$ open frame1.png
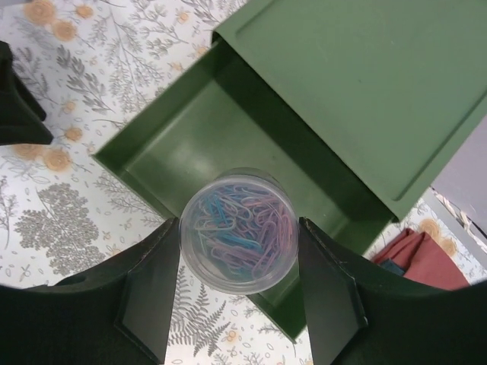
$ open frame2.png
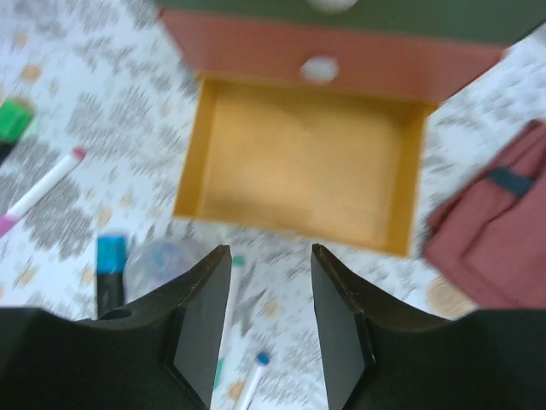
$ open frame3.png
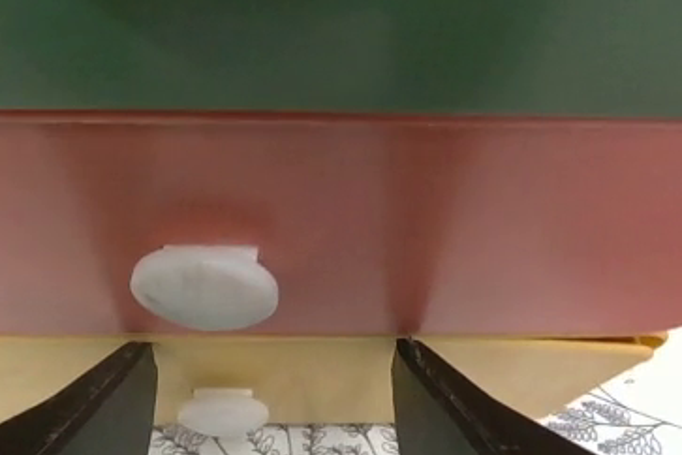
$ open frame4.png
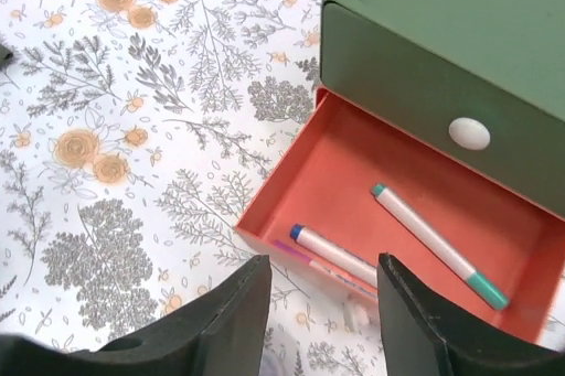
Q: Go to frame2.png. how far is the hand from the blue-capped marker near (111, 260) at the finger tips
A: My estimate: 21.7 cm.
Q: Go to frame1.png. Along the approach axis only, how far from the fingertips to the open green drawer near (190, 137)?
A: Around 11.8 cm forward.
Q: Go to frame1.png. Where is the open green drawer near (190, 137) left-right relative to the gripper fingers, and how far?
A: I'd say 4.5 cm left.
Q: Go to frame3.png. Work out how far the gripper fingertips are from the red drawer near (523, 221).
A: Distance is 6.1 cm.
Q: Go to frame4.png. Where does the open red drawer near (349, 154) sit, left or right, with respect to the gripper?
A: Confirmed: right.
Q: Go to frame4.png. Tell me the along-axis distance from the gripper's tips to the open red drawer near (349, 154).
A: About 16.5 cm along the axis.
